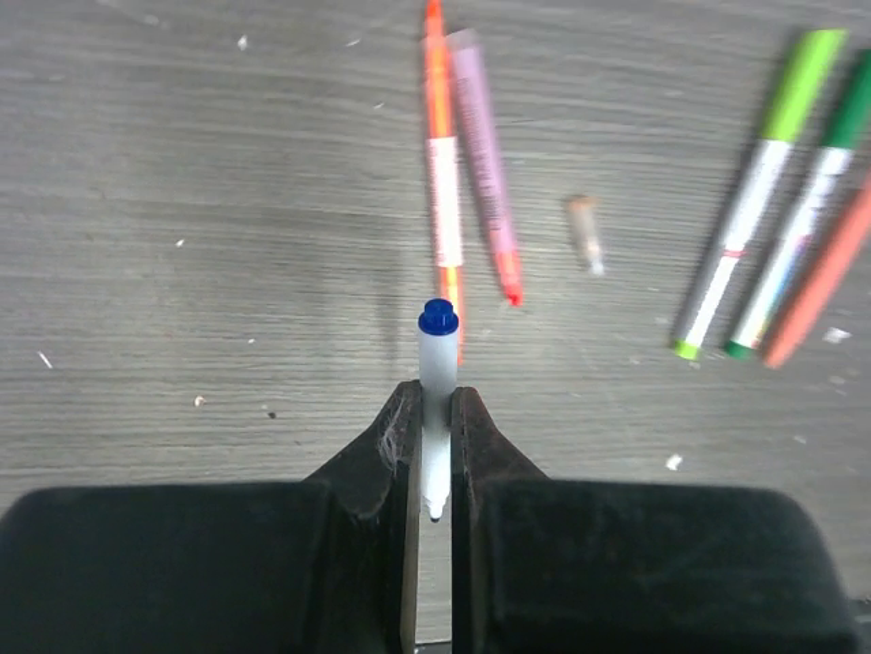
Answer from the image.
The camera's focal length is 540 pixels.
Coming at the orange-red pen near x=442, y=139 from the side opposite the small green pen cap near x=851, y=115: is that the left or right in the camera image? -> left
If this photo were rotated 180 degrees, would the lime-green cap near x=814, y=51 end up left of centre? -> yes
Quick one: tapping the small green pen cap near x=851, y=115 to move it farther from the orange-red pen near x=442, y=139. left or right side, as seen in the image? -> left
